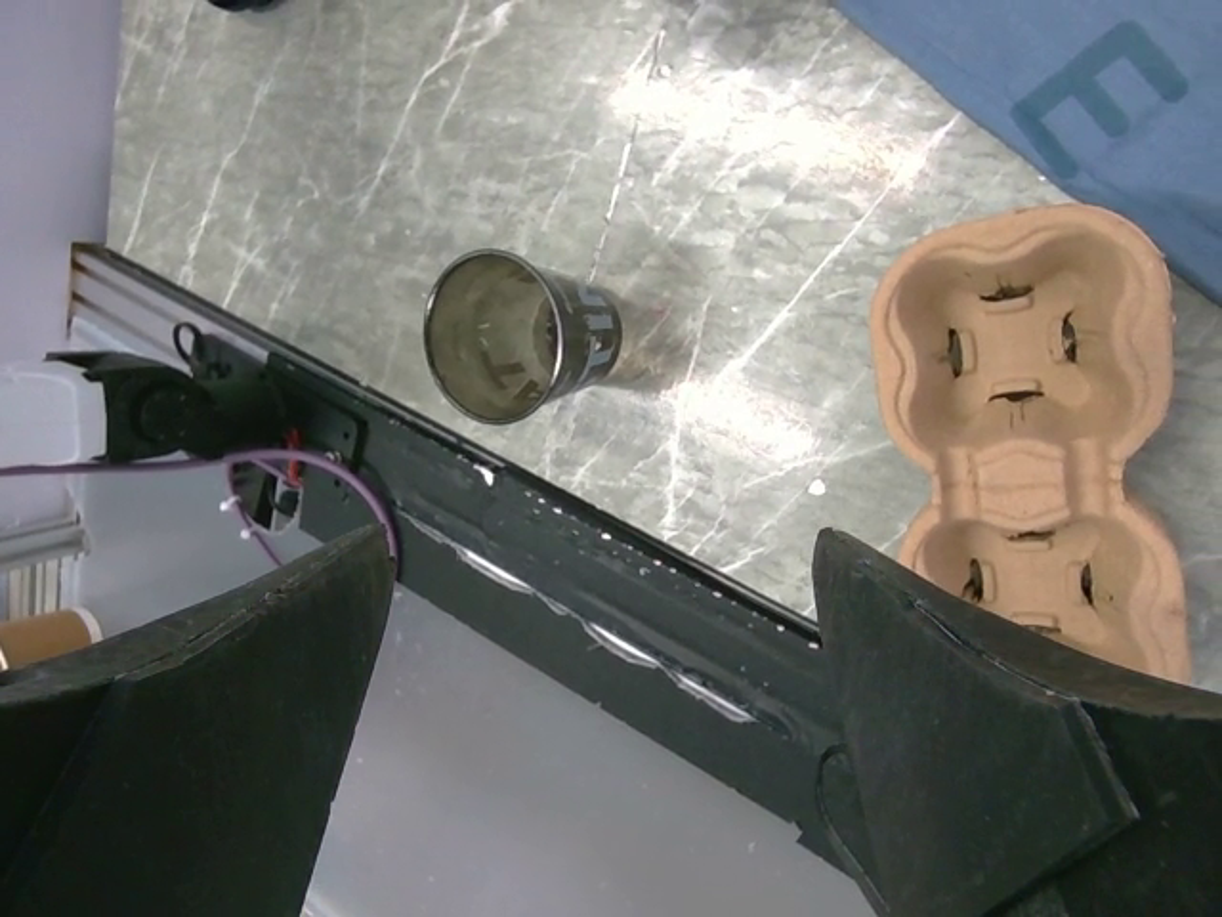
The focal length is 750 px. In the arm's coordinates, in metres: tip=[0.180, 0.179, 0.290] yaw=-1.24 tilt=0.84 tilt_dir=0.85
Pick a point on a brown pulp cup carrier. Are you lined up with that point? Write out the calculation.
Brown pulp cup carrier: pixel (1020, 325)
Where the gripper would land, going straight down: (880, 412)
Error right in the picture ≈ 0.063 m
Error up in the picture ≈ 0.044 m
Picture right, in the arm's axes = (cos(yaw), sin(yaw)) = (cos(-1.24), sin(-1.24)) = (0.325, -0.946)
Picture up, in the arm's axes = (-sin(yaw), cos(yaw)) = (0.946, 0.325)
Move = error right * picture right + error up * picture up = 0.063 * (0.325, -0.946) + 0.044 * (0.946, 0.325) = (0.062, -0.045) m
Target = tip + move = (0.180, 0.179) + (0.062, -0.045) = (0.242, 0.134) m
Distance to move = sqrt(0.062^2 + (-0.045)^2) = 0.077 m
Lined up (within 0.02 m)? 0.077 >= 0.02, so no
